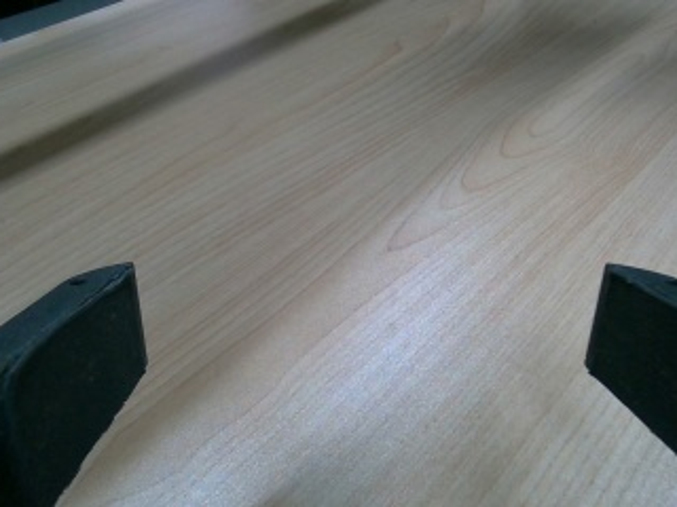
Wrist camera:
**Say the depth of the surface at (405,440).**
4.7 in.

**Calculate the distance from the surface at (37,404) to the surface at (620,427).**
5.0 in.

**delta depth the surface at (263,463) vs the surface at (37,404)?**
2.2 in.

